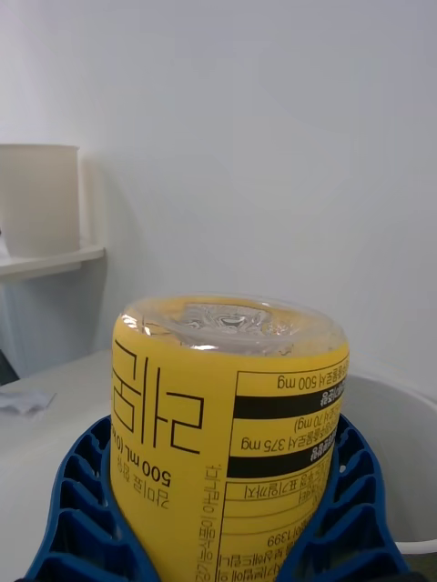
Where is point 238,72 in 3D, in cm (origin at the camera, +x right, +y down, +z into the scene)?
(2.5, -26.8, 43.1)

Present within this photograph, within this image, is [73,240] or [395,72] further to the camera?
[73,240]

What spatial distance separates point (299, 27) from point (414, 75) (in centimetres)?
13.7

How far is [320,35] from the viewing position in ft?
1.174

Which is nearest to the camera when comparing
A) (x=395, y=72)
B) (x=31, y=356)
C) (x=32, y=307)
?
(x=395, y=72)

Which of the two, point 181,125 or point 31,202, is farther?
point 31,202

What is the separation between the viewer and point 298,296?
1.447 ft

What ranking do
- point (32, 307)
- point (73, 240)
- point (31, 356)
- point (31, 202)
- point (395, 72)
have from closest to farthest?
point (395, 72) < point (31, 202) < point (73, 240) < point (32, 307) < point (31, 356)

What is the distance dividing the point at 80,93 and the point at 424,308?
0.681m

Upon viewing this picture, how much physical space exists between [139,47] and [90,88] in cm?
15.3

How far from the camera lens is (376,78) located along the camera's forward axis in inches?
13.04

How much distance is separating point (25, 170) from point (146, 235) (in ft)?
0.826

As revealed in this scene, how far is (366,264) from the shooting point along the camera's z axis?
1.232 feet

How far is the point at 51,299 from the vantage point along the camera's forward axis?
974 mm

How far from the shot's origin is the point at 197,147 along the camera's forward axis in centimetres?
50.2

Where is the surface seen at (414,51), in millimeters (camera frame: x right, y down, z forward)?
(172, -209, 308)

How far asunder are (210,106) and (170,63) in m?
0.101

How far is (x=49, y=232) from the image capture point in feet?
2.293

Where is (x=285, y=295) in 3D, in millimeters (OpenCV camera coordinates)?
(86, 4, 453)

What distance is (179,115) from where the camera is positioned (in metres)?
0.509

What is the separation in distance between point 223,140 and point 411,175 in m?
0.239

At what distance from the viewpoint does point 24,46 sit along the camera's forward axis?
30.09 inches

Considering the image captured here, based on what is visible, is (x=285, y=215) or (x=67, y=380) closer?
(x=285, y=215)
